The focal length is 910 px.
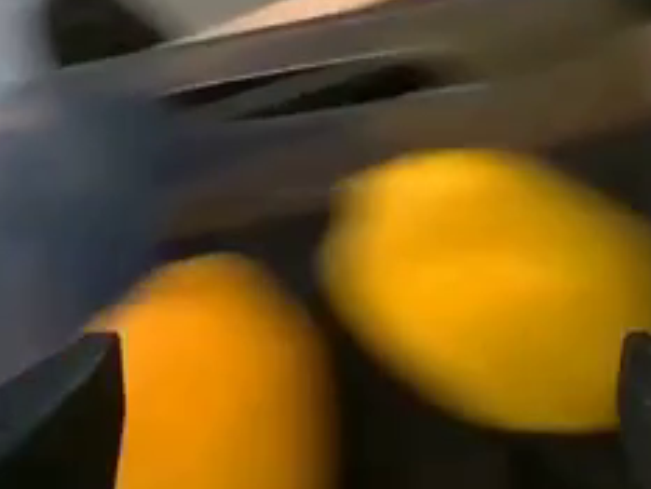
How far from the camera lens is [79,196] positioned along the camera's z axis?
23.1 cm

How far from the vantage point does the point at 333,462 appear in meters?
0.21

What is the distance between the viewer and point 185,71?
0.615ft

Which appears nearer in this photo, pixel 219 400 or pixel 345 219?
pixel 219 400

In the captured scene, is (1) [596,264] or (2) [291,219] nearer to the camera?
(1) [596,264]

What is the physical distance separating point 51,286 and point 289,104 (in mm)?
85

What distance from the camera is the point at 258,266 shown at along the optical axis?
23.7 centimetres

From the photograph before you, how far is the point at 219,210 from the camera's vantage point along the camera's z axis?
0.24m

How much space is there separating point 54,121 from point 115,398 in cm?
13.6

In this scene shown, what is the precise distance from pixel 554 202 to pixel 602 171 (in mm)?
48

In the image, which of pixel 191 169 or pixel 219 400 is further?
pixel 191 169

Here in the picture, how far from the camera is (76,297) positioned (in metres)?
0.23

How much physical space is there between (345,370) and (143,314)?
0.182 feet

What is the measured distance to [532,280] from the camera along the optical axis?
6.28 inches

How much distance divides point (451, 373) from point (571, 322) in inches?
0.91

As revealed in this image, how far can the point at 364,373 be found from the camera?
8.56 inches

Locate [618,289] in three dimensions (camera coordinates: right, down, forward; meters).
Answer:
(0.051, 0.008, 0.160)

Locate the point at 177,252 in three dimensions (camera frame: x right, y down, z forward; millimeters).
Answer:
(-41, 2, 247)

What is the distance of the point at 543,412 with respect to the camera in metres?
0.16

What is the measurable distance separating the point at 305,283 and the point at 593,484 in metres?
0.08

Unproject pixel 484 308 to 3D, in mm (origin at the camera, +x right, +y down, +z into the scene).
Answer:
(28, 11, 161)
